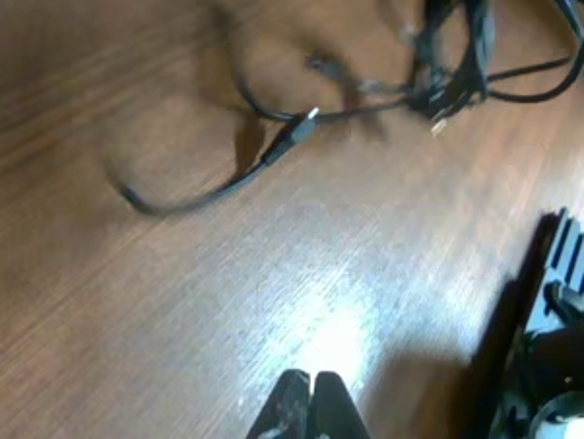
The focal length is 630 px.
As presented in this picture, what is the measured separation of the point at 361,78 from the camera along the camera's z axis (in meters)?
0.528

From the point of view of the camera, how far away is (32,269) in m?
0.321

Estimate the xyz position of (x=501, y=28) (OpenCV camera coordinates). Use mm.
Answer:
(247, -225, 717)

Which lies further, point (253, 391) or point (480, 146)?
point (480, 146)

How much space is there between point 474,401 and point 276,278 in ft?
0.615

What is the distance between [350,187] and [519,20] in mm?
424

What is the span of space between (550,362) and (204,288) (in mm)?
258

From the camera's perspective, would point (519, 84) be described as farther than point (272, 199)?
Yes

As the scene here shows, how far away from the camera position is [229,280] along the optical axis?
38.5 cm

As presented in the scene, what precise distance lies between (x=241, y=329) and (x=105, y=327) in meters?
0.081

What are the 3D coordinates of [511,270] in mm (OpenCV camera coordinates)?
(195, 45, 555)

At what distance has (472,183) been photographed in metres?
0.569

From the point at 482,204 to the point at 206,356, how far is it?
0.314 metres

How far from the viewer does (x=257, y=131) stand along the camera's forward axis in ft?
1.441

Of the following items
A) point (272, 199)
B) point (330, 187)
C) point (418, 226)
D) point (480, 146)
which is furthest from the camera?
point (480, 146)

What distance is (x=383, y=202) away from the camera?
19.23 inches

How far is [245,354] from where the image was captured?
1.225 ft

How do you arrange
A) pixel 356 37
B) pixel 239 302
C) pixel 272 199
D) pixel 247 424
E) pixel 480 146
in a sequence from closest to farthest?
pixel 247 424
pixel 239 302
pixel 272 199
pixel 356 37
pixel 480 146

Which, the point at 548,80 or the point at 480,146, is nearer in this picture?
the point at 480,146

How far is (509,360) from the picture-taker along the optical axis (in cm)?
46.7

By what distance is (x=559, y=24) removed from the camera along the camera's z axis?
0.823 meters

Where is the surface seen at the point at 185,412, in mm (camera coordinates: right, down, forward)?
(-56, 101, 341)

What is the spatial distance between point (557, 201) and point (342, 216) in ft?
1.010
